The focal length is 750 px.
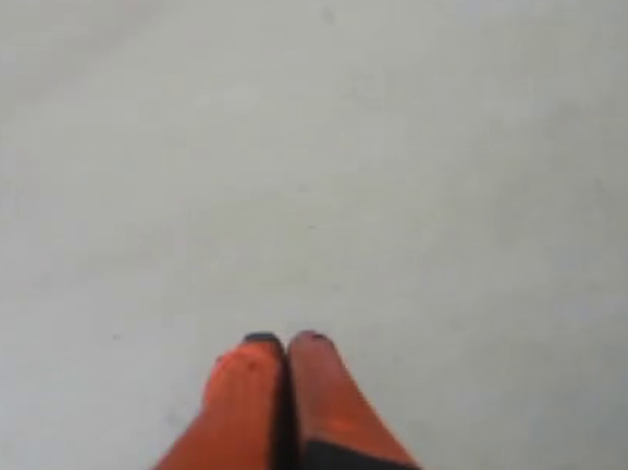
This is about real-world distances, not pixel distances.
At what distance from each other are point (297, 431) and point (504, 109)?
0.906ft

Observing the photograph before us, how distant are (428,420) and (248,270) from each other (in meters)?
0.095

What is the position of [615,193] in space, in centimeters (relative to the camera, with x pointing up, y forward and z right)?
(1.8, 32.8, 12.8)

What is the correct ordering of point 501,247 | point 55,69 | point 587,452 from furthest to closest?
1. point 55,69
2. point 501,247
3. point 587,452

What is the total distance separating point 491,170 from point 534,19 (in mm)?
84

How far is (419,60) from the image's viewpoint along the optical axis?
0.359 metres

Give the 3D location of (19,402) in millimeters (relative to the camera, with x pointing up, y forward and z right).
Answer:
(-69, 313, -122)

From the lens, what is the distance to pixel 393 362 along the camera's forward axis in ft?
1.018

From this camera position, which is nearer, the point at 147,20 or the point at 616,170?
the point at 616,170

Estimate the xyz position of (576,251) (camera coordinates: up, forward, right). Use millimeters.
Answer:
(-6, 321, 109)

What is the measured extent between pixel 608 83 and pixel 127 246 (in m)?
0.230

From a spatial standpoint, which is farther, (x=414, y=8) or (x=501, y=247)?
(x=414, y=8)

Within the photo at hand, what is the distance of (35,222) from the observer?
1.120 ft

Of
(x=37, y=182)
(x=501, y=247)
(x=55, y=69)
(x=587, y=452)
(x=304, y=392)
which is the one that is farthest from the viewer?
(x=55, y=69)

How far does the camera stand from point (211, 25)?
375 mm

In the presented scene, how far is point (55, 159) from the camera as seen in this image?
1.157 feet

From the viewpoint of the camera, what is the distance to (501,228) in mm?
326

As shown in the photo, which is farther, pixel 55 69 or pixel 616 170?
pixel 55 69

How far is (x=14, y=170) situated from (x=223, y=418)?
29.9 centimetres

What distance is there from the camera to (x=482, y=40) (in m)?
0.360

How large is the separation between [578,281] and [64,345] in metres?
0.216

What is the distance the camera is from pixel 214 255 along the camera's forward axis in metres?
0.330

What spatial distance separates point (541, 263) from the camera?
320 millimetres
